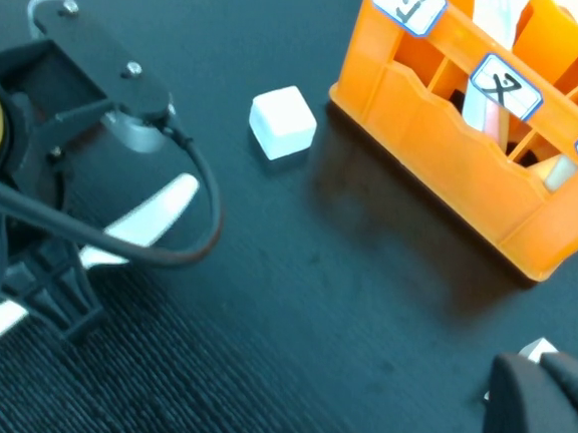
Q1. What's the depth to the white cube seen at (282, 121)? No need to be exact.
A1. about 41 cm

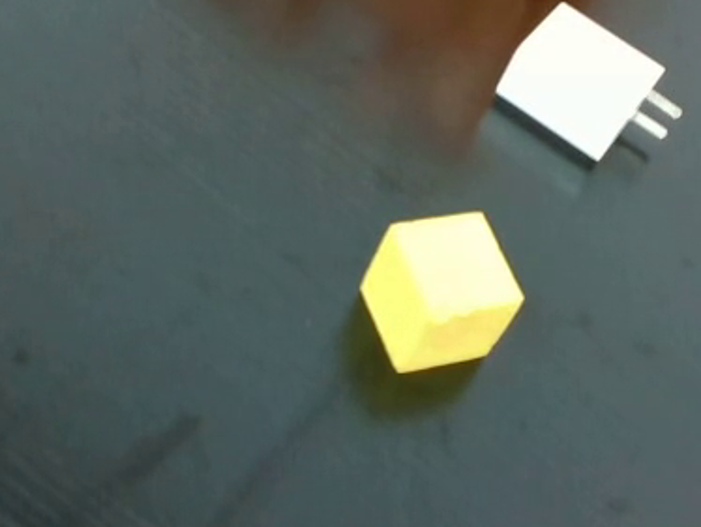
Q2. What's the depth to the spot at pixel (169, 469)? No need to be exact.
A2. about 34 cm

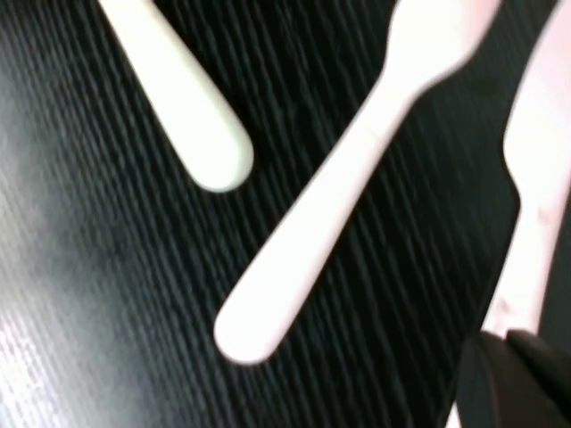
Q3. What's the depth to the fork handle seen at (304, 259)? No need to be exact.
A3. about 18 cm

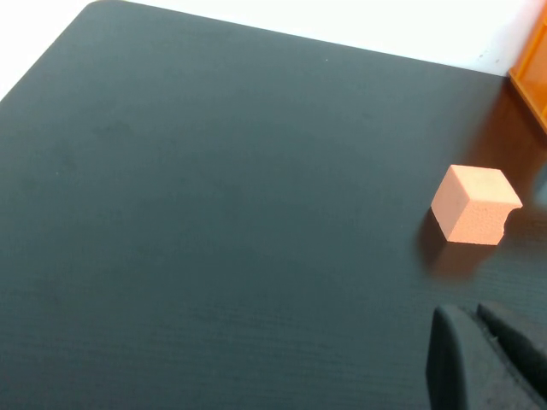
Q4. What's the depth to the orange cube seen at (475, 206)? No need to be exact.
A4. about 32 cm

